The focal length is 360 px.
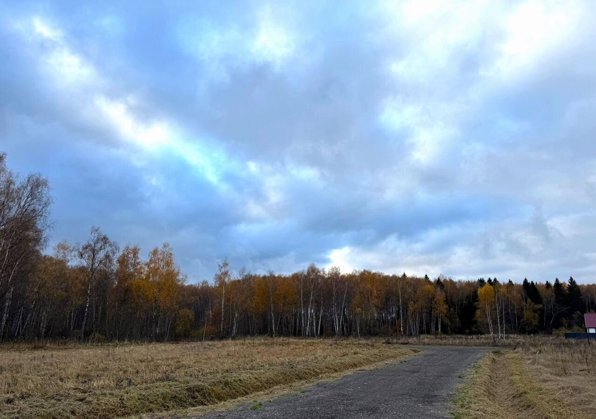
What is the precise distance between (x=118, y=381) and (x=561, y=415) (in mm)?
15396

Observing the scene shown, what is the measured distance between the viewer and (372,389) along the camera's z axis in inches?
610

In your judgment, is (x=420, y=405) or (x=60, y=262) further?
(x=60, y=262)

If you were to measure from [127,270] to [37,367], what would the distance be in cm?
4361

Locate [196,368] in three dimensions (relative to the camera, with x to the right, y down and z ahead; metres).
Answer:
(-5.07, 7.94, 17.80)

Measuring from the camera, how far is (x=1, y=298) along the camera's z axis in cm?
3509

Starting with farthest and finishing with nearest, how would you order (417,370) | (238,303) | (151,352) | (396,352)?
(238,303) > (396,352) > (151,352) > (417,370)

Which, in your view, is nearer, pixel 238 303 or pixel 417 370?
pixel 417 370

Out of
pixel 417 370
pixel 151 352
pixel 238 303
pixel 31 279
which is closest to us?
pixel 417 370

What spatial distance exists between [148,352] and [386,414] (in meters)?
23.1

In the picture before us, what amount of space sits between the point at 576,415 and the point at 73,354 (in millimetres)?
31194

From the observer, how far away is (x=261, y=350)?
32.2 meters

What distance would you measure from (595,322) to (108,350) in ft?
246

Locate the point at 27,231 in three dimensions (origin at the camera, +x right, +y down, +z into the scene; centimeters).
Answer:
(-2430, 198, 3206)

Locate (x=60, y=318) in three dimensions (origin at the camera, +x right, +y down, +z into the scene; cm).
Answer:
(-3746, 1721, 5631)

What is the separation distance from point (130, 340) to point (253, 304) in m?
31.6

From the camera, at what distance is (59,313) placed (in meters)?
55.3

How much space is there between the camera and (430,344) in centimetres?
5228

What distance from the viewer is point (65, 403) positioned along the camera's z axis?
10.6 meters

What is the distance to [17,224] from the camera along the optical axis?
29.4m

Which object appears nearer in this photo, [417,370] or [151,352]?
[417,370]

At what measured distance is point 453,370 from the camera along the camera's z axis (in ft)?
73.0

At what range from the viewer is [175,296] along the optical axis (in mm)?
58938
